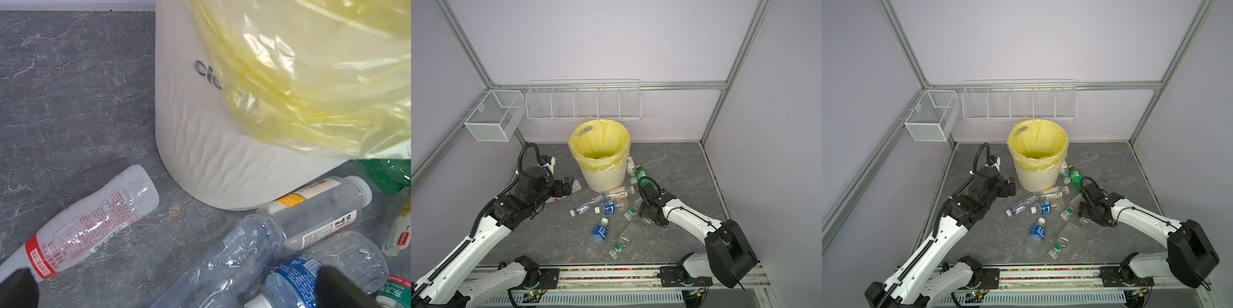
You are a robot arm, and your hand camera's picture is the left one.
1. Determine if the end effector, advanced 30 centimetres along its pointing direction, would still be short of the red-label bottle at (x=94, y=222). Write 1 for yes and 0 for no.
0
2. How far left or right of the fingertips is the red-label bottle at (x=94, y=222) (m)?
About 0.077 metres left.
